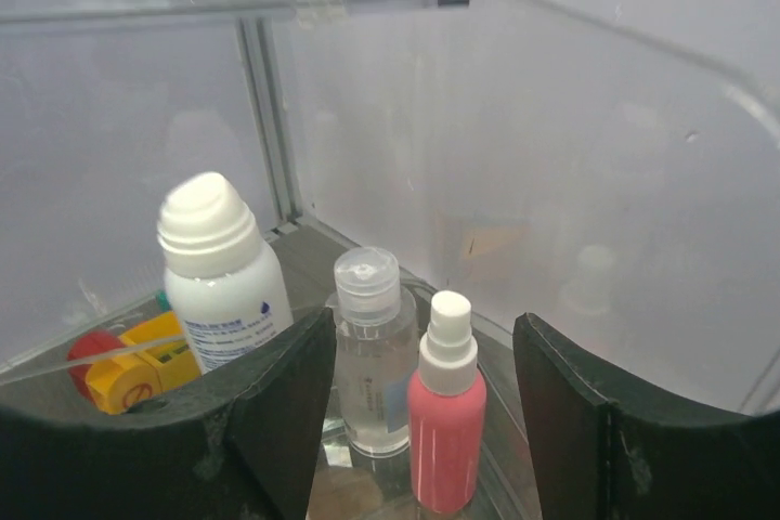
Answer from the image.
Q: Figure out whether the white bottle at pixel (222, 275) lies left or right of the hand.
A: Left.
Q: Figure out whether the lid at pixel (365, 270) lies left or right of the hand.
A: Left.
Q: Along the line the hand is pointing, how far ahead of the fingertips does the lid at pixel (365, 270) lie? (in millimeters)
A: About 40 mm.
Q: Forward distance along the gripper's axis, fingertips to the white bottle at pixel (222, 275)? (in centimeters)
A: About 2.4 cm.
